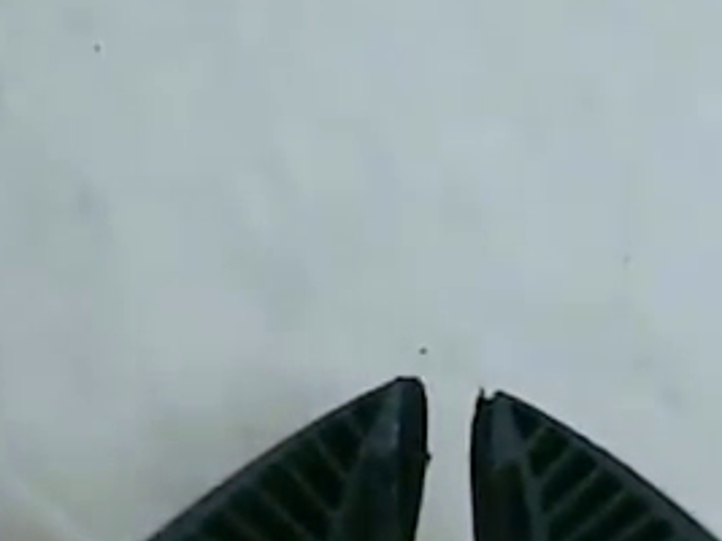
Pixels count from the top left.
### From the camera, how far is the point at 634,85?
Around 17.3 cm.

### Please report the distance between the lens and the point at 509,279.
16.9 cm or so.

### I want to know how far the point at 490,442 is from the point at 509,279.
Roughly 4.3 cm in a straight line.

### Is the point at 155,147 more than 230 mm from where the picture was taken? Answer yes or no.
no

